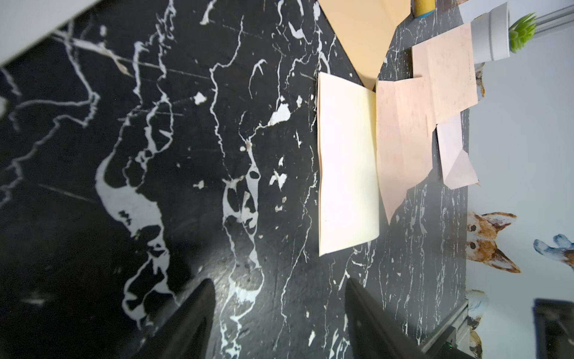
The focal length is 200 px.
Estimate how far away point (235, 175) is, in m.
0.118
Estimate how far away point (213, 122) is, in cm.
11.0
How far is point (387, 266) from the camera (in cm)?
24.8
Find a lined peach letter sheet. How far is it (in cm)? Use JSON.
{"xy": [443, 62], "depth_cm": 35.4}
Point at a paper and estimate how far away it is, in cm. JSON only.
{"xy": [345, 101], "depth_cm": 19.1}
